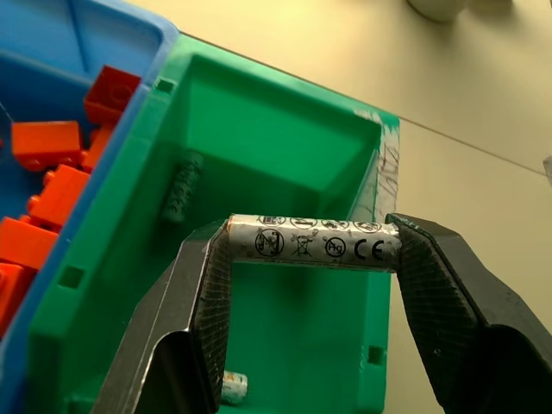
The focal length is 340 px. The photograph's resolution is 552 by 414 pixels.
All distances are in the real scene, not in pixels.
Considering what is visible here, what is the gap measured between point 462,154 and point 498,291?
26.6cm

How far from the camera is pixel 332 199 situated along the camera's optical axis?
0.694 feet

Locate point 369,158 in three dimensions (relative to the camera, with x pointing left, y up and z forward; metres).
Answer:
(-0.050, 0.024, 0.172)

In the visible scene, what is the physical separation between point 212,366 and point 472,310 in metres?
0.05

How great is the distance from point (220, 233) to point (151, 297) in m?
0.03

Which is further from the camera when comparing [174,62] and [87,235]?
[174,62]

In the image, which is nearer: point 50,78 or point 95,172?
point 95,172

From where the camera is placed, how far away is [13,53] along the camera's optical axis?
0.19 m

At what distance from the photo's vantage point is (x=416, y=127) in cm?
28.8

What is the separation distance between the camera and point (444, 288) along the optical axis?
6.7 cm

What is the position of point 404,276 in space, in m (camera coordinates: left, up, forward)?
(-0.034, -0.018, 0.087)

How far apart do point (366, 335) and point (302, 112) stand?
0.354 feet

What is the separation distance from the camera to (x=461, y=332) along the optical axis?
6.2cm

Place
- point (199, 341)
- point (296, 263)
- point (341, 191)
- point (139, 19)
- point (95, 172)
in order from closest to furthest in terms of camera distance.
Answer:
point (199, 341) < point (296, 263) < point (95, 172) < point (139, 19) < point (341, 191)

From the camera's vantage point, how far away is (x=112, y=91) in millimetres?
182

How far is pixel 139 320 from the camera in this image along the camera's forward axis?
61 millimetres

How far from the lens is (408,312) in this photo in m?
0.08

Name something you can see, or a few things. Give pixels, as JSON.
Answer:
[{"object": "green bin", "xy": [285, 147]}]
